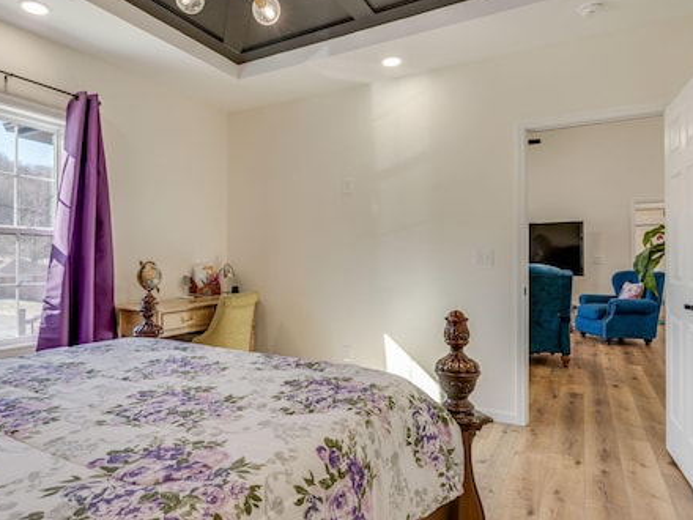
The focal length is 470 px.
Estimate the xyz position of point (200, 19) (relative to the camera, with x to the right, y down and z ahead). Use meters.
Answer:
(-0.96, -1.57, 3.04)

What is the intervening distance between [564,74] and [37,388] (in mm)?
3301

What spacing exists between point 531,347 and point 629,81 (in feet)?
8.28

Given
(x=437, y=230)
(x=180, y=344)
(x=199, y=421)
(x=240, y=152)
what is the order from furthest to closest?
(x=240, y=152)
(x=437, y=230)
(x=180, y=344)
(x=199, y=421)

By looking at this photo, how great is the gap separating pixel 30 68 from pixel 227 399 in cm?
265

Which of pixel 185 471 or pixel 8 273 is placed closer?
pixel 185 471

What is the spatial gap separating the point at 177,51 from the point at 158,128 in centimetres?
75

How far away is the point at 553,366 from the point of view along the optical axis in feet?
15.8

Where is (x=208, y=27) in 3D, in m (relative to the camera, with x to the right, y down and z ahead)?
(-0.93, -1.56, 3.13)

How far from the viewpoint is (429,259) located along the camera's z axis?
11.4 feet

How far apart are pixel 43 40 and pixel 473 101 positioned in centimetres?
282

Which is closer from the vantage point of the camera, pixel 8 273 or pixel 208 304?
pixel 8 273

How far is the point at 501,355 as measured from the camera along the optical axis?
10.7 feet

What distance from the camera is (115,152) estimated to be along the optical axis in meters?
3.27

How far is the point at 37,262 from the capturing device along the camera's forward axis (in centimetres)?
285

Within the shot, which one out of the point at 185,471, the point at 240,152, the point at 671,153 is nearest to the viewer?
the point at 185,471

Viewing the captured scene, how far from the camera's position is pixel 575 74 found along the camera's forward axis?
123 inches

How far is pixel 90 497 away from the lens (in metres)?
0.72

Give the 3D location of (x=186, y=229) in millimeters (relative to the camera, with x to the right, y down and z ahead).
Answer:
(-1349, -257, 3882)

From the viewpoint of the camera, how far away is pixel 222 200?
430 centimetres

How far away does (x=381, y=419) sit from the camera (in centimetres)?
123

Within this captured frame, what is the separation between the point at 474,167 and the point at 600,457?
6.22 ft

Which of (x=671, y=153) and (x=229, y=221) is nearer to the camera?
(x=671, y=153)
